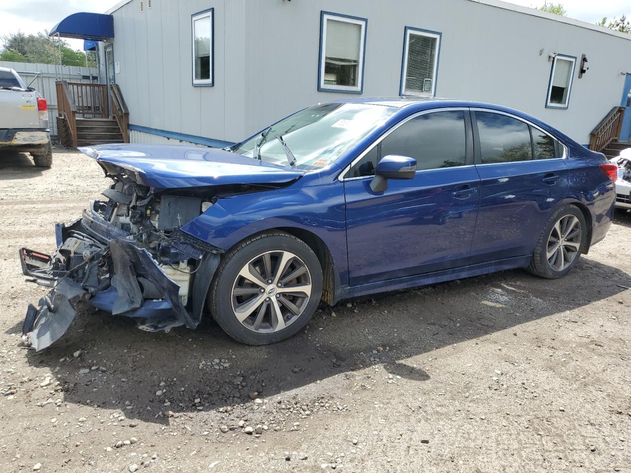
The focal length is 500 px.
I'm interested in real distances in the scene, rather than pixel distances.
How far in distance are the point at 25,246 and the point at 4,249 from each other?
0.20m

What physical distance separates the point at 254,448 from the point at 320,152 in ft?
7.24

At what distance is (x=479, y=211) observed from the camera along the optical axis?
4.25 m

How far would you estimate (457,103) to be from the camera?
4324 mm

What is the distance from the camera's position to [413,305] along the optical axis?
4402mm

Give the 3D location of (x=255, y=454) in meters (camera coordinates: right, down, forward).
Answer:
(-0.30, 1.08, 2.51)

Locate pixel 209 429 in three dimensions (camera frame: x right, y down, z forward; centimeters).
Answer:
(-56, 103, 268)

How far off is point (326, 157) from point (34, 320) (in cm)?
234

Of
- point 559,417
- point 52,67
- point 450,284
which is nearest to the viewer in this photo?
point 559,417

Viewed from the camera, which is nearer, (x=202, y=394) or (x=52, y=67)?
(x=202, y=394)

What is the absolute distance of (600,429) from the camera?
9.20ft

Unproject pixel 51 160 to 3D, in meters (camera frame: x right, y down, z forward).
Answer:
(-5.90, -1.69, 11.25)

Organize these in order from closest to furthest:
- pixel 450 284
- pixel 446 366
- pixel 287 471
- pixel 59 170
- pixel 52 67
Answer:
pixel 287 471 → pixel 446 366 → pixel 450 284 → pixel 59 170 → pixel 52 67

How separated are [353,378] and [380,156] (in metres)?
1.65

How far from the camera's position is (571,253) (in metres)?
5.23

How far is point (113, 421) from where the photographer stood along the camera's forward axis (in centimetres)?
269

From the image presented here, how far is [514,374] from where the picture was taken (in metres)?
3.35

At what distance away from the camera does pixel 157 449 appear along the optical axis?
250 centimetres

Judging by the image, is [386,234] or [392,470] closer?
[392,470]

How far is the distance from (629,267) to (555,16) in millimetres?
9087

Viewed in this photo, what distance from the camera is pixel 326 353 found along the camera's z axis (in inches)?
138

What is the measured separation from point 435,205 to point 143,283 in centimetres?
225

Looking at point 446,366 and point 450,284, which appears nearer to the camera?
point 446,366
